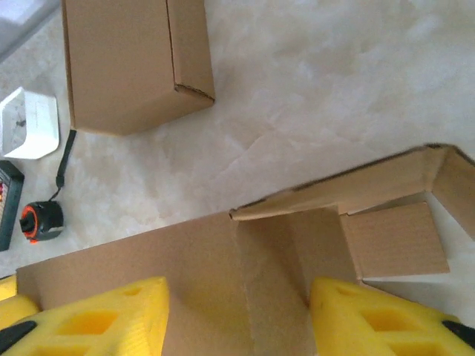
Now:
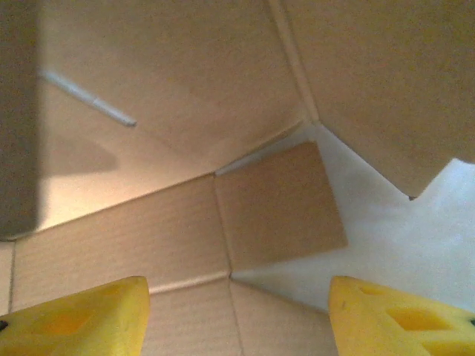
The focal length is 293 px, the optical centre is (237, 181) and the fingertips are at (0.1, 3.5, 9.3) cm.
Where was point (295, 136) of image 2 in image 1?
[413, 197]
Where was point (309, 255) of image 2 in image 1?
[421, 274]
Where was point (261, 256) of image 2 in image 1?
[385, 270]
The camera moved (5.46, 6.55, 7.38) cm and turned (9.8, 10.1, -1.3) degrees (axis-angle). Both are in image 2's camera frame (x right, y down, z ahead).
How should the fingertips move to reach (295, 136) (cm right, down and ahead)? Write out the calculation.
Same point in image 1: (413, 197)
Lens distortion: small
With the camera's turn undone = (413, 197) rotated by (-9.8, -10.1, 1.3) degrees = (351, 248)
Parallax in y = 248 − 136 = 112 px
Pixels from centre = 248 − 181 = 67 px
Depth = (focal length × move down − pixels from centre × move ahead) / parallax = (293 × 6.55 − 67 × 7.38) / 112 = (1919.15 − 494.46) / 112 = 1424.69 / 112 = 12.7 cm
Right of the camera = (x − centre x) × depth / focal length = (295 − 237) × 12.7 / 293 = 2.5 cm
Down from the camera = (y − centre y) × depth / focal length = (136 − 181) × 12.7 / 293 = -2.0 cm
From the fingertips = (right, down, depth) − fingertips = (2.5, -2.0, 12.7) − (0.1, 3.5, 9.3) = (2.4, -5.5, 3.4) cm
Between the fingers? no
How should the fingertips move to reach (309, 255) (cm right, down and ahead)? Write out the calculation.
Same point in image 1: (421, 274)
Lens distortion: small
With the camera's turn undone = (421, 274) rotated by (-9.8, -10.1, 1.3) degrees = (363, 325)
Parallax in y = 325 − 255 = 70 px
Pixels from centre = 325 − 181 = 144 px
Depth = (focal length × move down − pixels from centre × move ahead) / parallax = (293 × 6.55 − 144 × 7.38) / 70 = (1919.15 − 1062.72) / 70 = 856.43 / 70 = 12.2 cm
Right of the camera = (x − centre x) × depth / focal length = (309 − 237) × 12.2 / 293 = 3.0 cm
Down from the camera = (y − centre y) × depth / focal length = (255 − 181) × 12.2 / 293 = 3.1 cm
From the fingertips = (right, down, depth) − fingertips = (3.0, 3.1, 12.2) − (0.1, 3.5, 9.3) = (2.9, -0.4, 2.9) cm
Between the fingers? no
